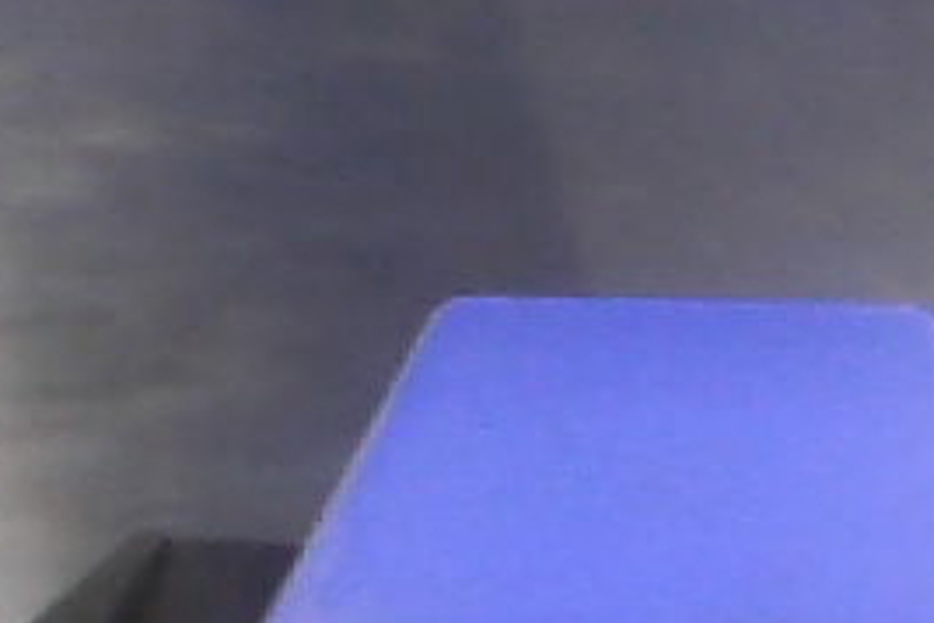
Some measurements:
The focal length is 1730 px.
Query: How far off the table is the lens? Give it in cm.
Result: It's 27 cm up.
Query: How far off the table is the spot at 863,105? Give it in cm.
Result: Its height is 0 cm.
